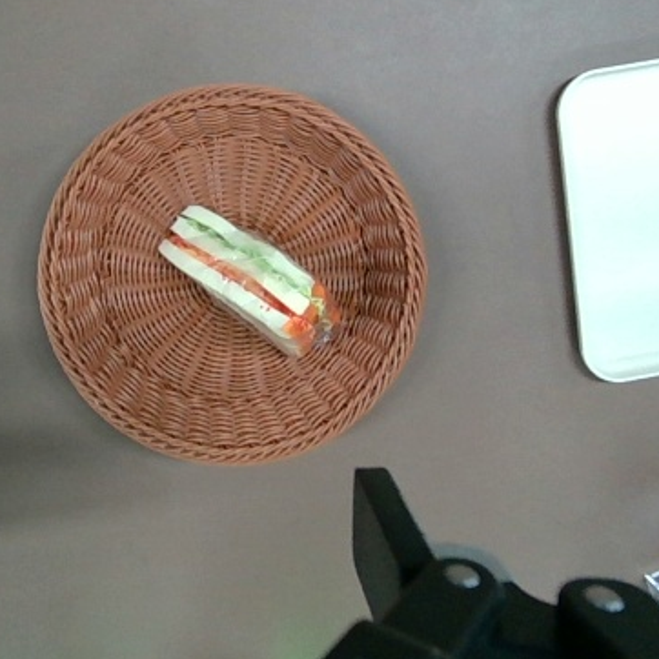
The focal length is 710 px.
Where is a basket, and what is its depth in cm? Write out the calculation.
Location: (111, 343)
Edges: (37, 274), (426, 274)
Span in the image = 426 - 37 = 389 px
Physical span ≈ 29.7 cm
Depth = focal length · physical span / span in the image = 710 · 29.7 / 389 = 54.2 cm
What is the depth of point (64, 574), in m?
0.623
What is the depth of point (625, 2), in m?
0.572
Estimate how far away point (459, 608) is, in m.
0.096
